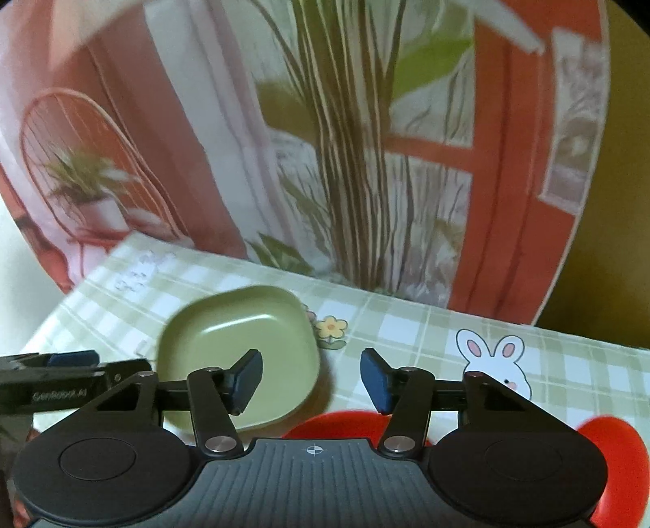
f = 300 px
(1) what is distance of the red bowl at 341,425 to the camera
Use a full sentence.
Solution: The depth of the red bowl at 341,425 is 7.2 inches.
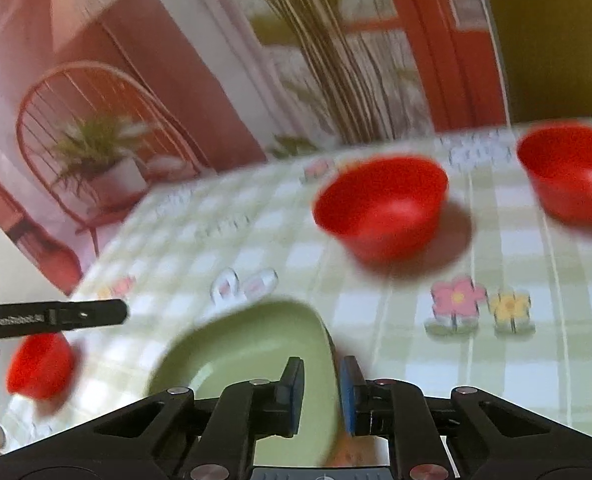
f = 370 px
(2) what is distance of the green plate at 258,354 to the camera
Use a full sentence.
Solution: The depth of the green plate at 258,354 is 11.0 inches.
